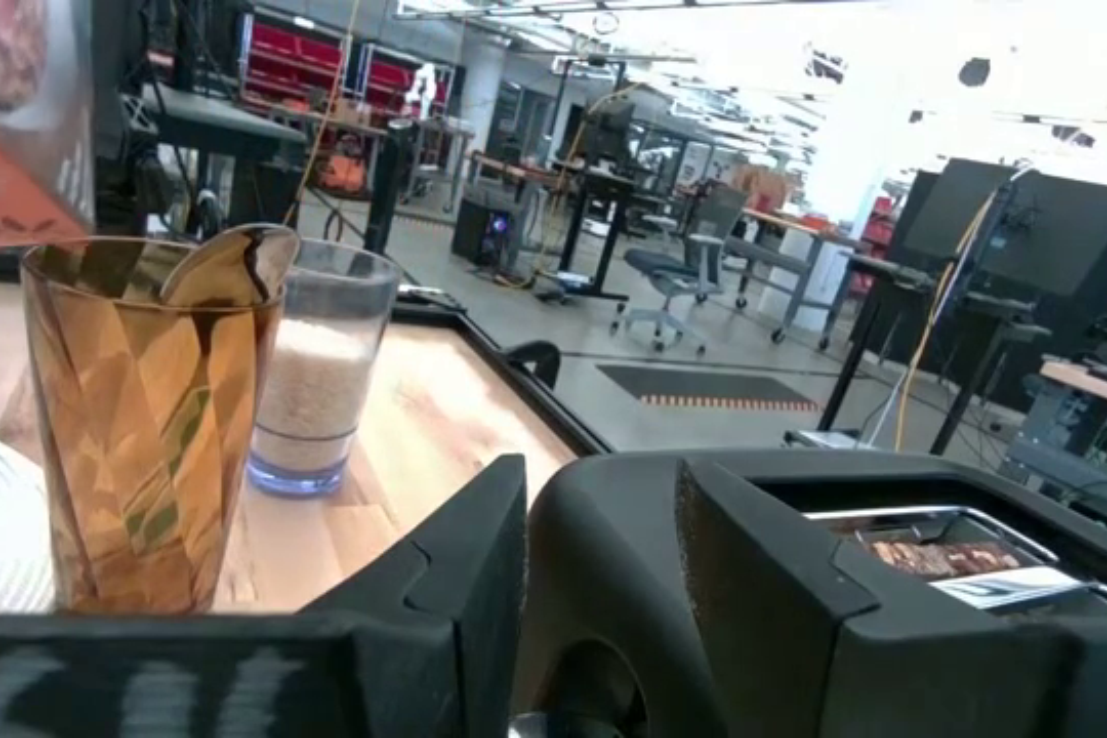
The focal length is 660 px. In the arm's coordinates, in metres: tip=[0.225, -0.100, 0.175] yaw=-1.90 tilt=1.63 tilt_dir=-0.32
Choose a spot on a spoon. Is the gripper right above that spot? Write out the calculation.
Spoon: pixel (226, 261)
Going straight down, the gripper lands: below the picture
Gap right in the picture ~ -0.130 m
Gap up in the picture ~ 0.157 m
Picture right, in the arm's axes = (cos(yaw), sin(yaw)) = (cos(-1.90), sin(-1.90)) = (-0.323, -0.946)
Picture up, in the arm's axes = (-sin(yaw), cos(yaw)) = (0.946, -0.323)
Move = gap right * picture right + gap up * picture up = -0.130 * (-0.323, -0.946) + 0.157 * (0.946, -0.323) = (0.191, 0.072) m
Goal = tip + move = (0.225, -0.100) + (0.191, 0.072) = (0.416, -0.028) m
Distance to move = sqrt(0.191**2 + 0.072**2) = 0.204 m
Lined up (within 0.02 m)? 0.204 >= 0.02, so no
